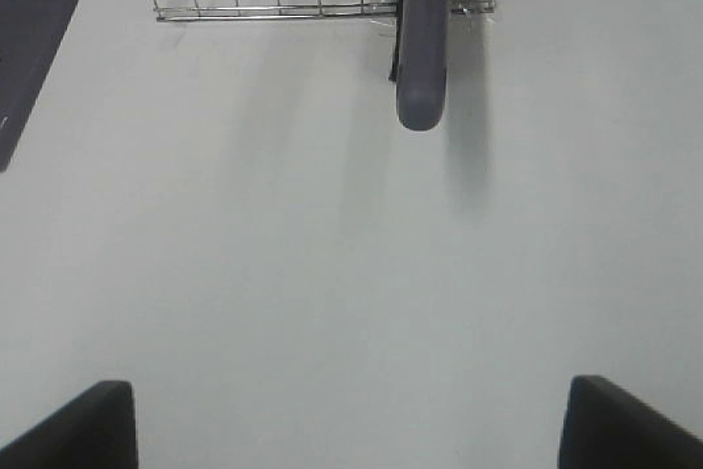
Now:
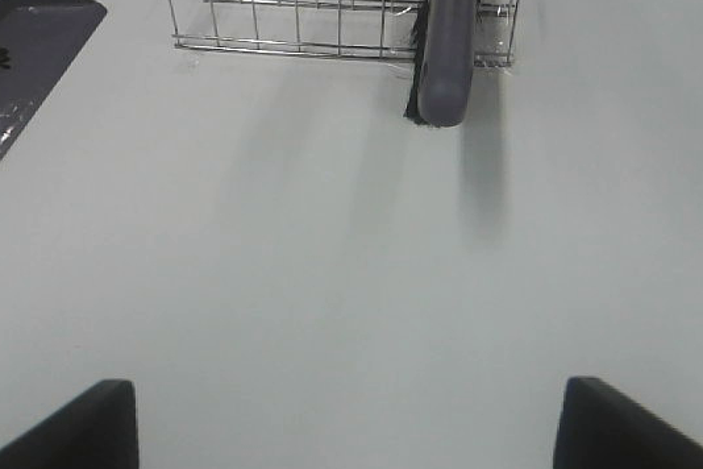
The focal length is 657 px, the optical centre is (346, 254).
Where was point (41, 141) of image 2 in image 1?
[42, 140]
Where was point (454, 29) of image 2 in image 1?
[425, 26]
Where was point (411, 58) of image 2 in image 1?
[392, 12]
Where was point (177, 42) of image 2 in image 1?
[158, 16]
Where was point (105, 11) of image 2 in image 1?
out of view
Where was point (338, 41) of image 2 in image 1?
[318, 1]
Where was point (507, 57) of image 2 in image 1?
[489, 3]
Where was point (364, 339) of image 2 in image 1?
[363, 319]
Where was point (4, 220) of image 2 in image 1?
[22, 226]
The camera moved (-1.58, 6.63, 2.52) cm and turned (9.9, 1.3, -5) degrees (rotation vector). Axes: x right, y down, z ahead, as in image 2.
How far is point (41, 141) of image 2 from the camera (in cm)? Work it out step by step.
Match in image 1: (42, 140)
Lens distortion: small
Without the rotation = (42, 140) rotated by (-9.9, -1.3, 5) degrees = (36, 228)
Shift in y = 228 − 141 = 87 px
Pixels from centre = 228 − 254 = -26 px
Depth = (focal length × move down − pixels from centre × move ahead) / shift = (657 × 6.63 − (-26) × 2.52) / 87 = (4355.91 − (-65.52)) / 87 = 4421.43 / 87 = 50.8 cm
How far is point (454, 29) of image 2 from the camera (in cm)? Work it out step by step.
Match in image 1: (425, 26)
Lens distortion: small
Without the rotation = (425, 26) rotated by (-9.9, -1.3, 5) degrees = (421, 154)
Shift in y = 154 − 29 = 125 px
Pixels from centre = 154 − 254 = -100 px
Depth = (focal length × move down − pixels from centre × move ahead) / shift = (657 × 6.63 − (-100) × 2.52) / 125 = (4355.91 − (-252)) / 125 = 4607.91 / 125 = 36.9 cm
